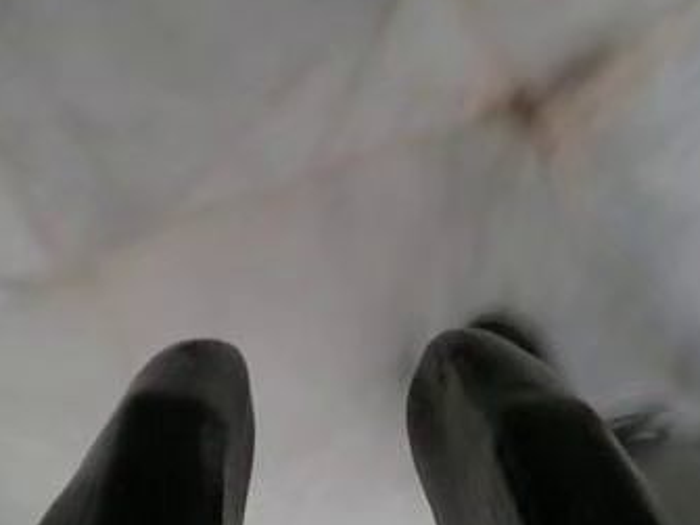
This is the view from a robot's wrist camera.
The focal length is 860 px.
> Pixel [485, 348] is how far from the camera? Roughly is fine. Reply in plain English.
The depth of pixel [485, 348] is 0.09 m.
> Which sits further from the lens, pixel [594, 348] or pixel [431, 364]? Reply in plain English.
Comparing pixel [594, 348] and pixel [431, 364], the more distant object is pixel [594, 348].
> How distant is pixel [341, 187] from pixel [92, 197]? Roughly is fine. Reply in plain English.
The distance separating pixel [92, 197] and pixel [341, 187] is roughly 0.21 m.
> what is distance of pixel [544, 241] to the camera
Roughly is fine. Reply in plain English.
Pixel [544, 241] is at a depth of 0.67 m.
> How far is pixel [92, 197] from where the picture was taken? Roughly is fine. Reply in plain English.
The camera is separated from pixel [92, 197] by 0.70 m.
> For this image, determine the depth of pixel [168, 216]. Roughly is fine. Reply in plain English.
Pixel [168, 216] is at a depth of 0.69 m.
